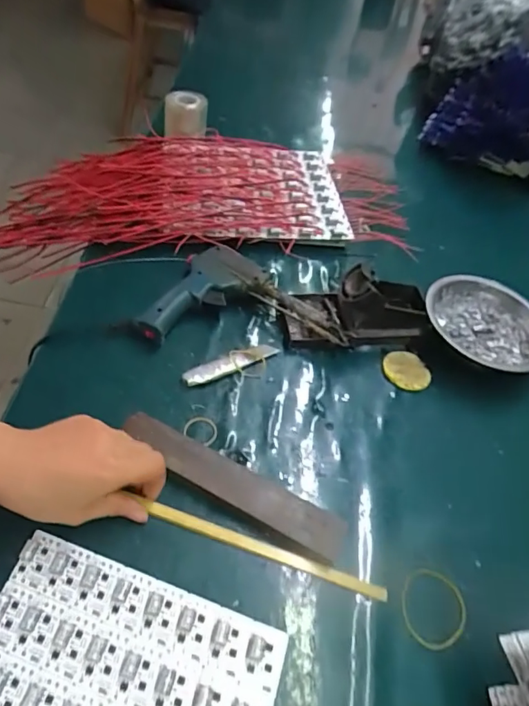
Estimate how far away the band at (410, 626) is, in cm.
37.5
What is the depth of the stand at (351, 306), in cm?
53.0
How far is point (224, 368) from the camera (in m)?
0.499
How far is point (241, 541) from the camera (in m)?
0.393
